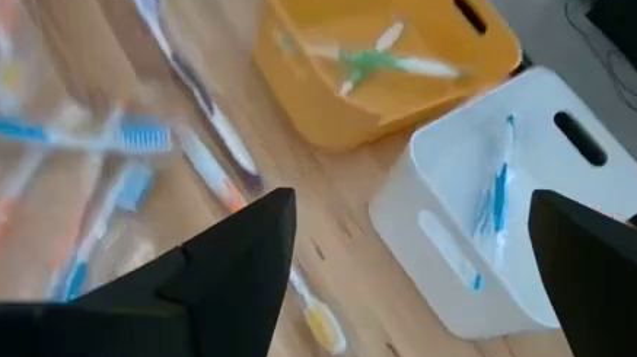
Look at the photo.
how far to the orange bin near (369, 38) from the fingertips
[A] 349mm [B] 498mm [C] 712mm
A
